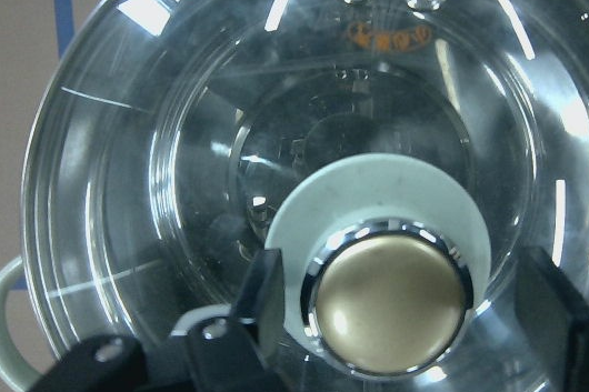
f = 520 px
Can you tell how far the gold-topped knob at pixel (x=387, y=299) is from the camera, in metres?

0.130

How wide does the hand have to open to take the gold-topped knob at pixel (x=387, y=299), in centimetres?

3.8

